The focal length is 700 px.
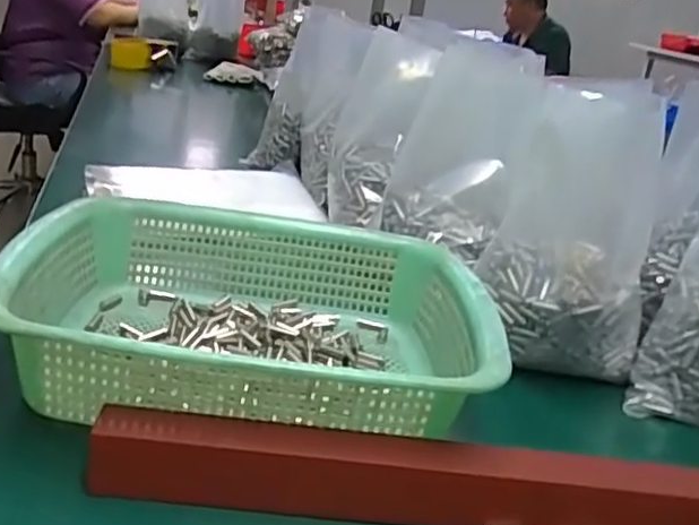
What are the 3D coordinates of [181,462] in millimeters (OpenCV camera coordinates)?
(-85, 100, 355)

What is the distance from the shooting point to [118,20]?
6.745 ft

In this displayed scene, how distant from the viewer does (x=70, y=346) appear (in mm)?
355

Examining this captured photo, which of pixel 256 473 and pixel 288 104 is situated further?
pixel 288 104

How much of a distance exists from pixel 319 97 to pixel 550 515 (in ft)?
2.166

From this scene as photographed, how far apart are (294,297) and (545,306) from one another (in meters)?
0.194

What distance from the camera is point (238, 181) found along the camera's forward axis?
2.717ft

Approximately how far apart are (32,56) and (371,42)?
1777 mm

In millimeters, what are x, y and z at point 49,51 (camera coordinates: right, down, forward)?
(-971, -681, 2176)

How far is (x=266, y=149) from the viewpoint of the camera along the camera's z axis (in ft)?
3.124

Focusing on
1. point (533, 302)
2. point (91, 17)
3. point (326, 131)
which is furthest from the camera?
point (91, 17)

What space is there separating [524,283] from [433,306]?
2.73 inches

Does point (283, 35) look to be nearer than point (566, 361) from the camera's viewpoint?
No

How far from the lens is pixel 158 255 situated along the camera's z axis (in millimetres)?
549

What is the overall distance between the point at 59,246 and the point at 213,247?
0.122m

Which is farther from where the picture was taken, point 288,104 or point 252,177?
point 288,104

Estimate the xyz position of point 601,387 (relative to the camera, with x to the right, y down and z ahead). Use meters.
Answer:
(0.192, 0.095, 0.549)

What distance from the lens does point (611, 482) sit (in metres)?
0.383

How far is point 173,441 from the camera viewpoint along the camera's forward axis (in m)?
0.349

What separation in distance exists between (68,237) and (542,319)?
34.4 centimetres

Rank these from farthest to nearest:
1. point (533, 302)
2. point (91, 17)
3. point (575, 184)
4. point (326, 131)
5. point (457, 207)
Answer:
1. point (91, 17)
2. point (326, 131)
3. point (457, 207)
4. point (575, 184)
5. point (533, 302)

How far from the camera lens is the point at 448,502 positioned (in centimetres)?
37.5

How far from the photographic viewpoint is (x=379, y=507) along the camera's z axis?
1.227 feet
